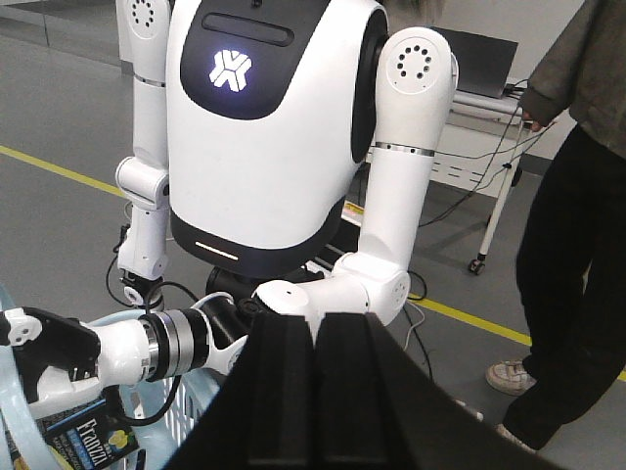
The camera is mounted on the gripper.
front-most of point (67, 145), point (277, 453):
Point (277, 453)
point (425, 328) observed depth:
191.3 cm
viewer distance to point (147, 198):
90.3 cm
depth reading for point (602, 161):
108.9 cm
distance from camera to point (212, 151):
67.4 cm
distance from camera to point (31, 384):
37.6 cm
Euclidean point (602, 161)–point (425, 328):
101.9 cm
